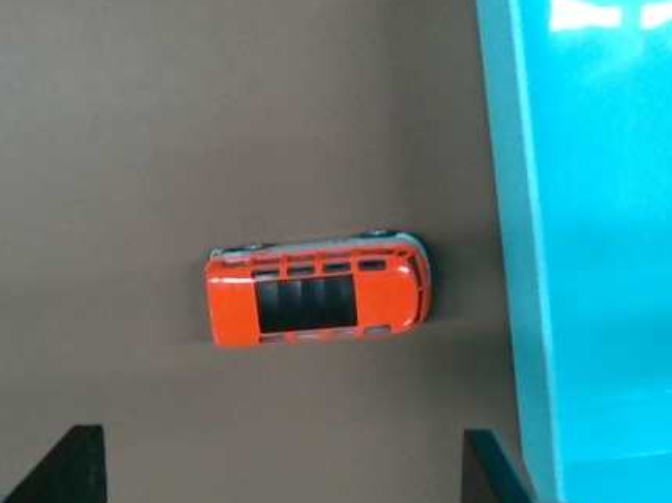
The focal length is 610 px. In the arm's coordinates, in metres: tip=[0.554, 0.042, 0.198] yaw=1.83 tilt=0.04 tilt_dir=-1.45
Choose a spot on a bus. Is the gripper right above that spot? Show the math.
Bus: at (317, 299)
Where the gripper would land: (317, 307)
Gap right in the picture ≈ 0.000 m
Gap up in the picture ≈ 0.004 m
Picture right, in the arm's axes = (cos(yaw), sin(yaw)) = (cos(1.83), sin(1.83)) = (-0.256, 0.967)
Picture up, in the arm's axes = (-sin(yaw), cos(yaw)) = (-0.967, -0.256)
Move = gap right * picture right + gap up * picture up = 0.000 * (-0.256, 0.967) + 0.004 * (-0.967, -0.256) = (-0.004, -0.001) m
Target = tip + move = (0.554, 0.042) + (-0.004, -0.001) = (0.550, 0.041) m
Length of the move = sqrt((-0.004)^2 + (-0.001)^2) = 0.004 m
Lined up (within 0.02 m)? 0.004 < 0.02, so yes
